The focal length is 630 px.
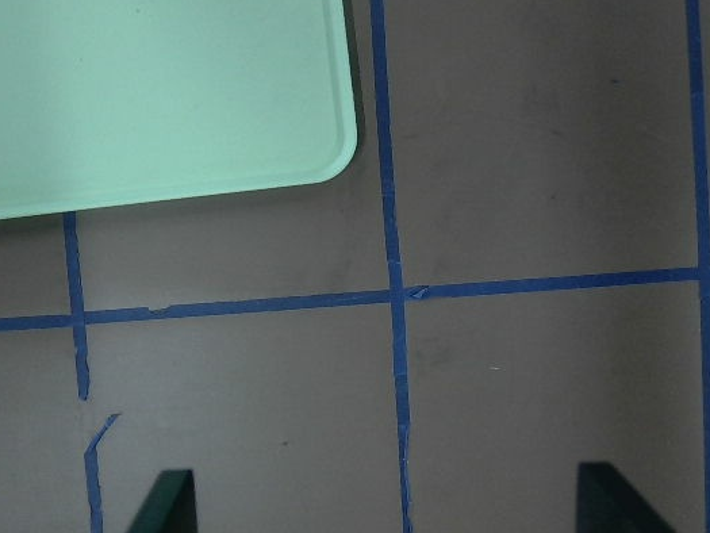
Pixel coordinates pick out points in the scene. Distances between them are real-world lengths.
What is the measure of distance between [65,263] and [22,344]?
0.072 m

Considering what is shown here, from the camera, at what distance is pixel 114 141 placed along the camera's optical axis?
46.4 cm

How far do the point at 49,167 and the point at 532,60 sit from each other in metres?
0.372

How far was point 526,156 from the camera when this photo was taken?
1.577 feet

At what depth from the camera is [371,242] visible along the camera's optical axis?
0.482 metres

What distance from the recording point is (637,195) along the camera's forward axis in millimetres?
487

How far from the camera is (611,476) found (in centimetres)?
13.8

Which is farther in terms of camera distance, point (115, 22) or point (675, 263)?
point (675, 263)

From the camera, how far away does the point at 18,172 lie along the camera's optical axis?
46.3cm

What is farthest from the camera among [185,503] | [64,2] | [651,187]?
[651,187]

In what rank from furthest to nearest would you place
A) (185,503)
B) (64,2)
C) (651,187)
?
(651,187) → (64,2) → (185,503)

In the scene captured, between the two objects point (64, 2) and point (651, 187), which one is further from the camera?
point (651, 187)

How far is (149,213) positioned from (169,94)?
91mm

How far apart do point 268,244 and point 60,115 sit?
7.18 inches

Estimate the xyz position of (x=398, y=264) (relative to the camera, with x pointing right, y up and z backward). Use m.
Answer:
(0.033, 0.002, -0.484)

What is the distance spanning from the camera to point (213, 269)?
1.569 ft

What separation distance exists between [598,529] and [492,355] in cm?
36.1

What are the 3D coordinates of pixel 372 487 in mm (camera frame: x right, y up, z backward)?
(14, -174, -499)

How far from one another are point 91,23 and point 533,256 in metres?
0.376

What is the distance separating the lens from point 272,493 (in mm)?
496

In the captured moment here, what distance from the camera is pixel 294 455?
0.494 metres

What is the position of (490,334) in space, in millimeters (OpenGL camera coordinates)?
(105, -53, -492)

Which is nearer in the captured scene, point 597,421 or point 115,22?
point 115,22
